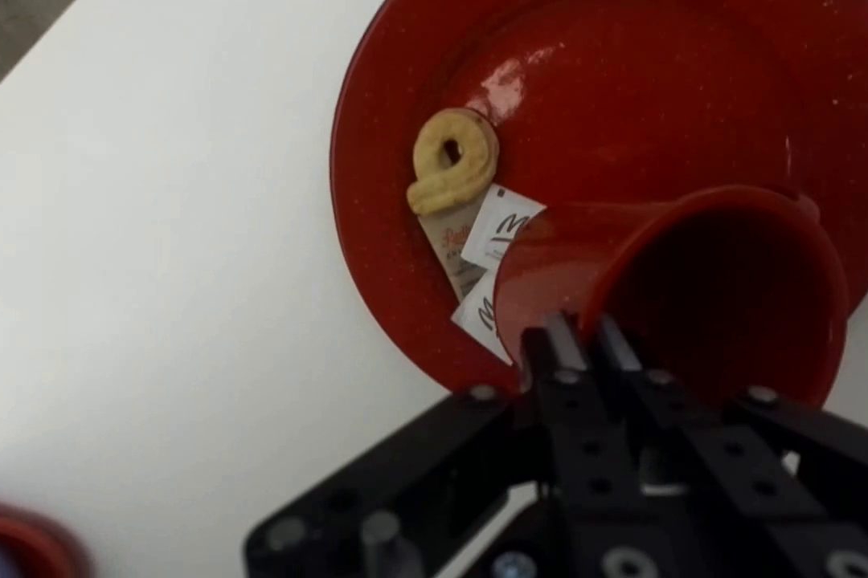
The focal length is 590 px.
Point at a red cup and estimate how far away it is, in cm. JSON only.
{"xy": [710, 270], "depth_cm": 22.9}
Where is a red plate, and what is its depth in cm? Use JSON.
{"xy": [653, 99], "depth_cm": 27.1}
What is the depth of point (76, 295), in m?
0.373
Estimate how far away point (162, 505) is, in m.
0.426
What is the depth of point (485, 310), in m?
0.305
